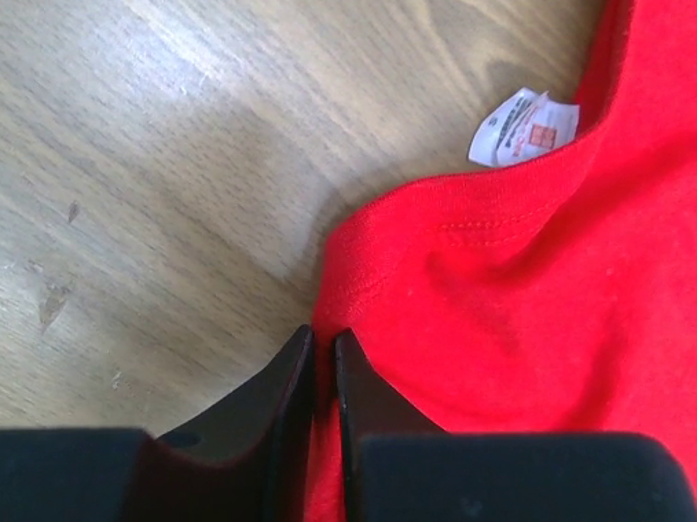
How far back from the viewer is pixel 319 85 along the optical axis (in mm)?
147

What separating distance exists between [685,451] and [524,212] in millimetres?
126

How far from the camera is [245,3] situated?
0.138m

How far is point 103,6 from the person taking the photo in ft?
0.427

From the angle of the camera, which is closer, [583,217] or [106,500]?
[106,500]

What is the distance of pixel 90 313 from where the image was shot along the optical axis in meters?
0.143

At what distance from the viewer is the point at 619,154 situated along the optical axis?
17.0 cm

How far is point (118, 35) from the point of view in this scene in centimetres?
13.2

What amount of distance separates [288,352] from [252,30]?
8.3 centimetres

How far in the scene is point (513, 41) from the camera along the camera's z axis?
15.8 centimetres

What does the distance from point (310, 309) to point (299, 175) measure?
3.9 centimetres

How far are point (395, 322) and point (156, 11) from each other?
104 millimetres

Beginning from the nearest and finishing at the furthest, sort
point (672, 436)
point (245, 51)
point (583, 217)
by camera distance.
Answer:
1. point (245, 51)
2. point (583, 217)
3. point (672, 436)

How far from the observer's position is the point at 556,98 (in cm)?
16.5

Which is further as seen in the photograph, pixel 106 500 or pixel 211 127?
pixel 211 127

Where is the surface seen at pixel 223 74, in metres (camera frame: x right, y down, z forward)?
(-0.032, -0.048, 0.140)

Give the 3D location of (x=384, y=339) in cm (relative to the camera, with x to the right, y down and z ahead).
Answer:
(1.1, 2.4, 16.0)

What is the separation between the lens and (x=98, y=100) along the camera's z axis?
0.439 ft

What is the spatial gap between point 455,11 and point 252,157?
0.070m

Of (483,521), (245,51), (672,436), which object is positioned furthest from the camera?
(672,436)

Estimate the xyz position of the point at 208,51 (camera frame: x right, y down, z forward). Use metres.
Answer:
(-0.036, -0.053, 0.138)

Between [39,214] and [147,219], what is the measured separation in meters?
0.026

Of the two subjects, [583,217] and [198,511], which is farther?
[583,217]
